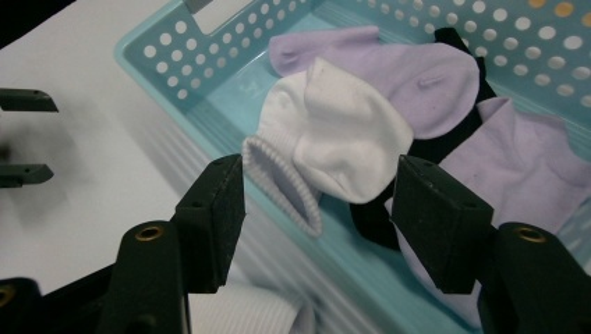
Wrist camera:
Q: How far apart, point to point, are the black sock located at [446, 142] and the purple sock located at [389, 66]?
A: 80 millimeters
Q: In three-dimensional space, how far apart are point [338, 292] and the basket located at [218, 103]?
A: 190 millimeters
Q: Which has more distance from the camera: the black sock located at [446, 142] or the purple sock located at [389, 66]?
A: the purple sock
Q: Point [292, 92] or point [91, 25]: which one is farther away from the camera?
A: point [91, 25]
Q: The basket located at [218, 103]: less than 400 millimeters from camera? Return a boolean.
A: true
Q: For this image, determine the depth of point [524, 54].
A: 208 millimeters
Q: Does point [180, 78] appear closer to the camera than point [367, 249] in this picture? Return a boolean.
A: false
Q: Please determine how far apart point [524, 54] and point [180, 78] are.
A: 259 millimeters
